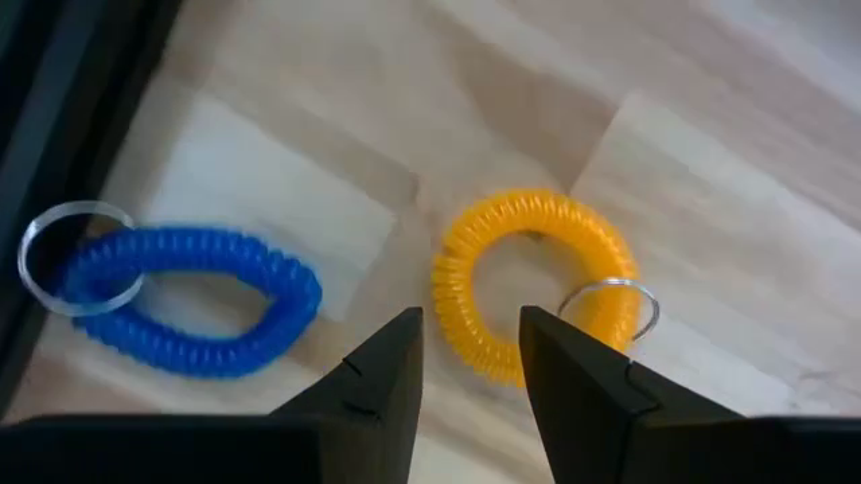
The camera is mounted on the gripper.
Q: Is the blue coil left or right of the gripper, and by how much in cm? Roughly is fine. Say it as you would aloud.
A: left: eight centimetres
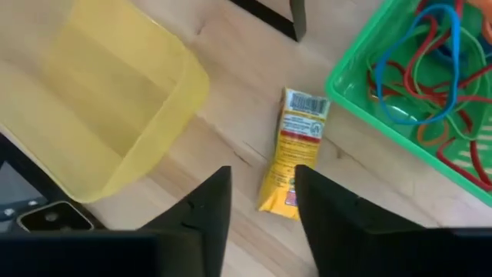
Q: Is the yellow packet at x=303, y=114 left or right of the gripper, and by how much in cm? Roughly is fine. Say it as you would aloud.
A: right: three centimetres
